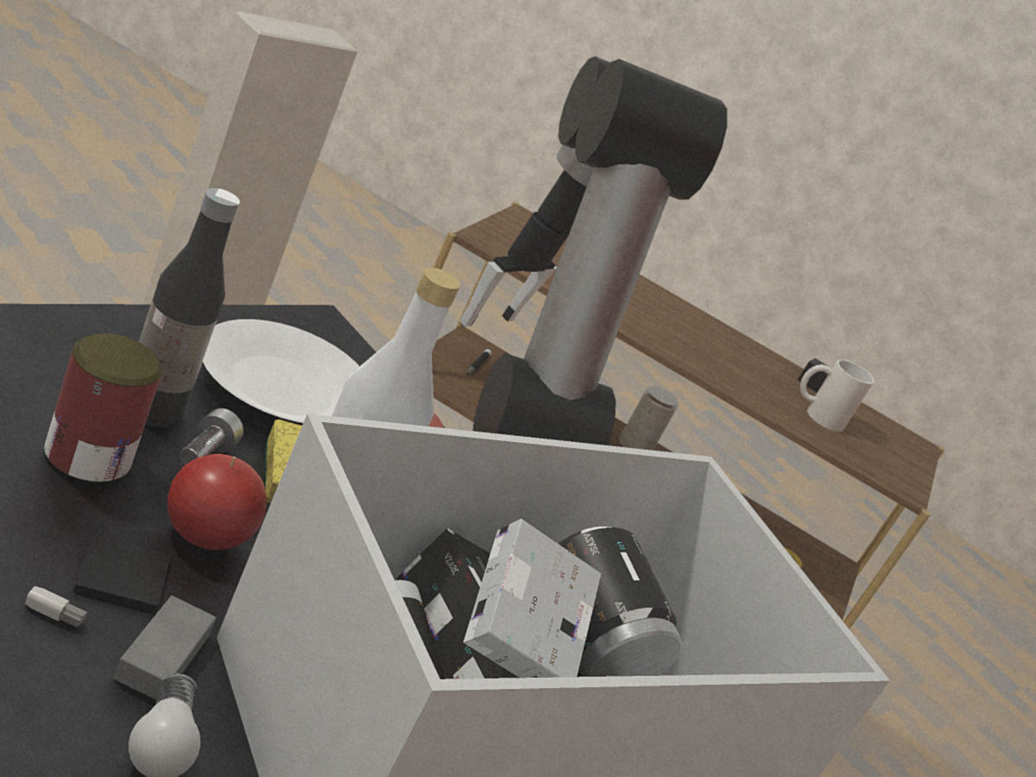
Q1. Does the gap between the lens and the plug seen at (54, 606) exceed 400 millimeters?
A1. Yes.

Q2. The bottle seen at (188, 307) from point (391, 405), distance?
A2. 249 millimeters.

Q3. Say which is more distant from the camera: the bulb seen at (167, 731) or the bottle seen at (188, 307).
A3. The bottle.

Q4. how far behind point (619, 136), depth-wise, is point (982, 609)?
A4. 2621 millimeters.

Q5. How far is the can seen at (102, 407) from me, looking through this camera?
A5. 1051 millimeters.

Q6. At what distance from the camera does point (236, 339) appear?
A6. 1360 millimeters.

Q7. Camera-wise, point (391, 405) or point (1028, 211), which is closer?
A7. Point (391, 405).

